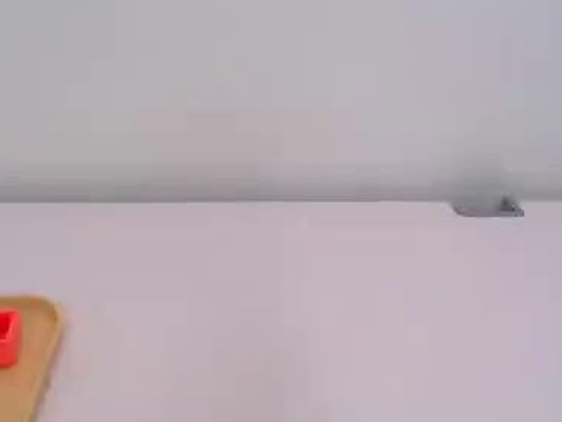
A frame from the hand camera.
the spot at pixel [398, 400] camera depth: 35 centimetres
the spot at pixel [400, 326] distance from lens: 41 centimetres
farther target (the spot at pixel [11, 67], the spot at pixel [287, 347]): the spot at pixel [11, 67]
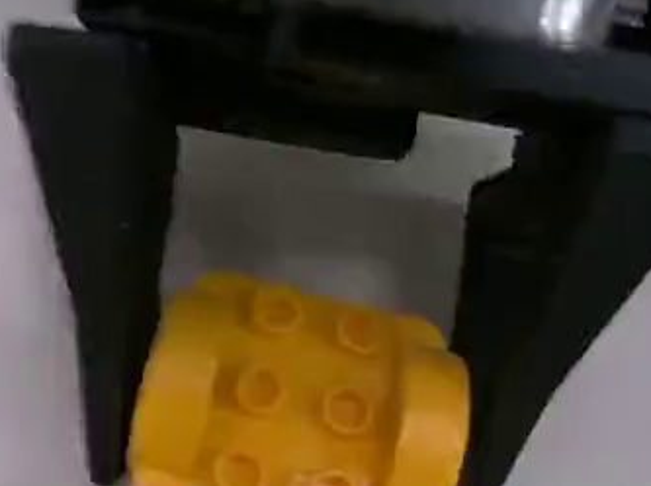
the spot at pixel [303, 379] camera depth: 14 centimetres
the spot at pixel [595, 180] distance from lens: 12 centimetres
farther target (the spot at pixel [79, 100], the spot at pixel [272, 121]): the spot at pixel [272, 121]
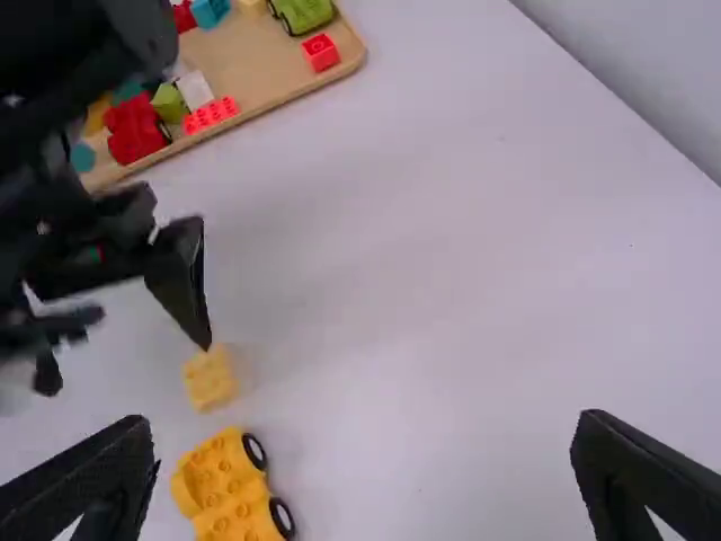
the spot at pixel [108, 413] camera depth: 36 centimetres
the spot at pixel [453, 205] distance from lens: 38 centimetres
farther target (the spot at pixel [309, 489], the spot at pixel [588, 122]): the spot at pixel [588, 122]
